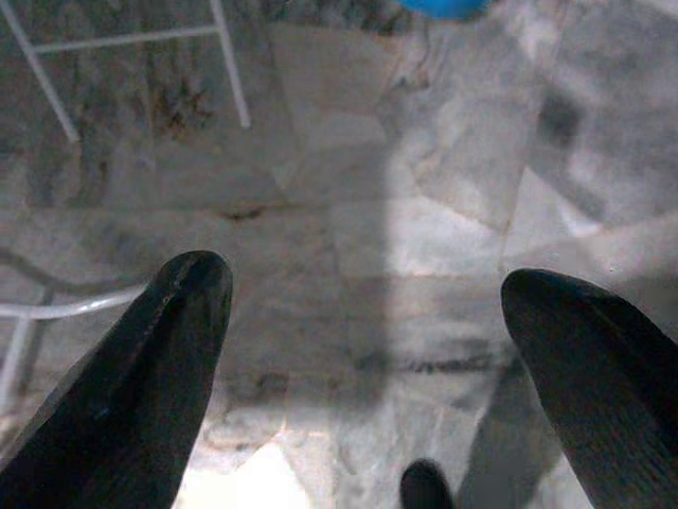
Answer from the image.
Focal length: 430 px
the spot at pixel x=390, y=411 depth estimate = 0.644m.
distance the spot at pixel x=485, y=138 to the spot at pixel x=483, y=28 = 0.273m.
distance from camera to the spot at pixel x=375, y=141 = 0.830m.
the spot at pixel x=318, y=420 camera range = 0.653m.
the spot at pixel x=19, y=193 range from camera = 0.898m.
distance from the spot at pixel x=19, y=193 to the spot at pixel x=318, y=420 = 0.791m.
